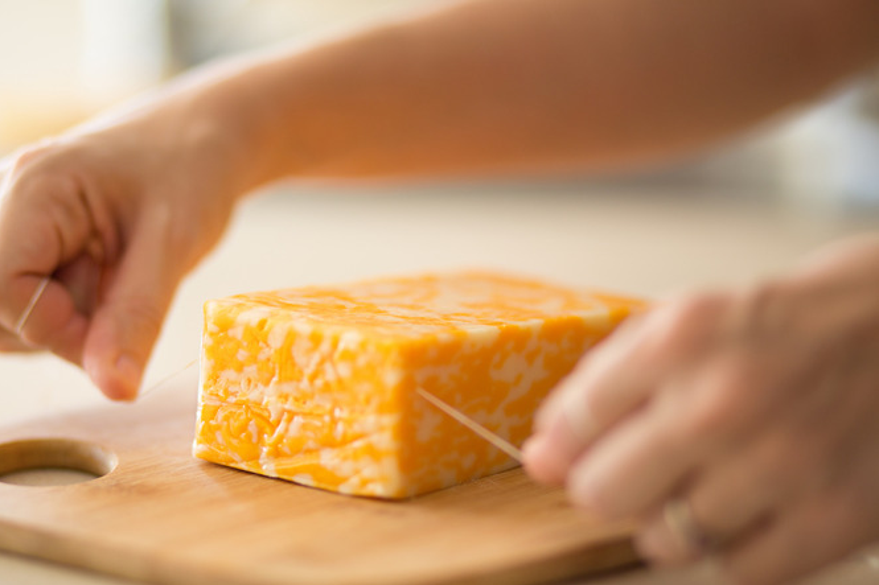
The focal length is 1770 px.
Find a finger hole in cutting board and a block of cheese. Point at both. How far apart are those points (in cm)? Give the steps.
Finger hole in cutting board: at (44, 462), depth ≈ 57.2 cm
Block of cheese: at (373, 371), depth ≈ 51.5 cm
Gap across the image ≈ 11.0 cm
Depth gap = 57.2 − 51.5 = 5.7 cm
Distance = √(gap across the image² + depth gap²) = √(11.0² + 5.7²) = 12.4 cm
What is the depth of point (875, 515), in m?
0.432
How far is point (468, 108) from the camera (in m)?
0.696
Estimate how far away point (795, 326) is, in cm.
42.4
